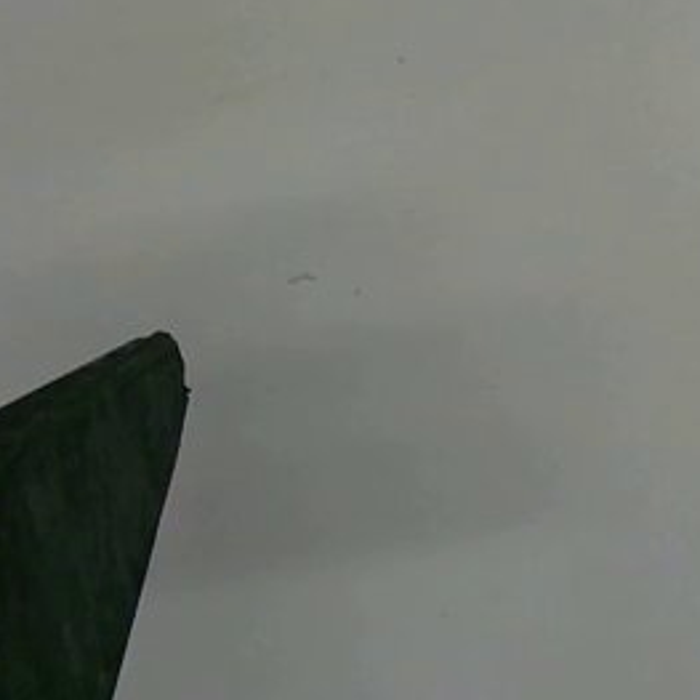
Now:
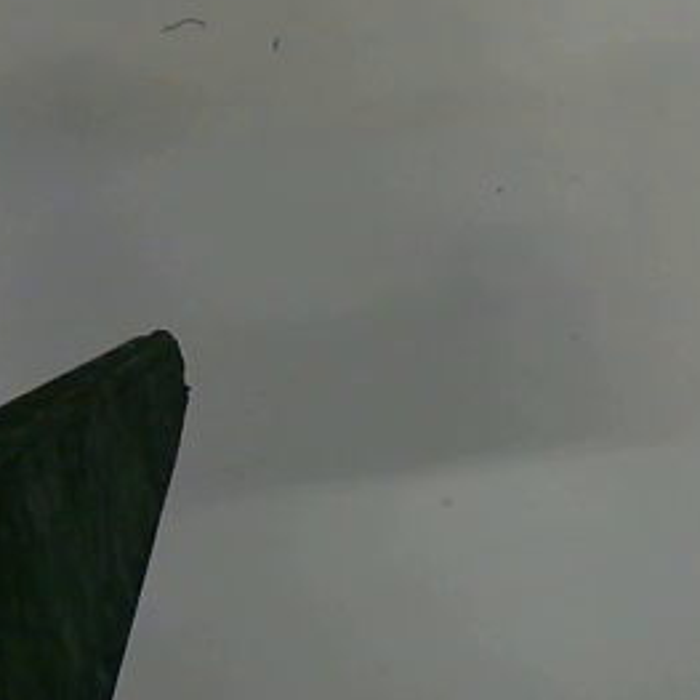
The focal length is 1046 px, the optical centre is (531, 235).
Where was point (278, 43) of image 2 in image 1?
[358, 287]
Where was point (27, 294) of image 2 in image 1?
hidden
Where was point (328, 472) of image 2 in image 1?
[361, 584]
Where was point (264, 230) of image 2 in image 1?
[336, 406]
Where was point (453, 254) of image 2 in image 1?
[458, 425]
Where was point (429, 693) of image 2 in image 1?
out of view
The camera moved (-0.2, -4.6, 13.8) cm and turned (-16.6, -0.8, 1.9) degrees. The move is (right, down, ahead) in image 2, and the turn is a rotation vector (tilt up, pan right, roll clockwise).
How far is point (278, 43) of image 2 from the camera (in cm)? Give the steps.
Same point in image 1: (358, 287)
Lens distortion: small
Corrected for the turn = (358, 287) rotated by (16.6, 0.8, -1.9) degrees = (365, -15)
Parallax in x = 365 - 278 = 87 px
Pixels from centre = 365 - 531 = -166 px
Depth = (focal length × move right - pixels from centre × move ahead) / parallax = (1046 × (-0.2) - (-166) × 13.8) / 87 = (-209.2 - (-2290.8)) / 87 = 2081.6 / 87 = 23.9 cm
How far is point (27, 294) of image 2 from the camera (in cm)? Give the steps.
Same point in image 1: hidden, so can't triangulate
Estimated depth ≈ 26.0 cm
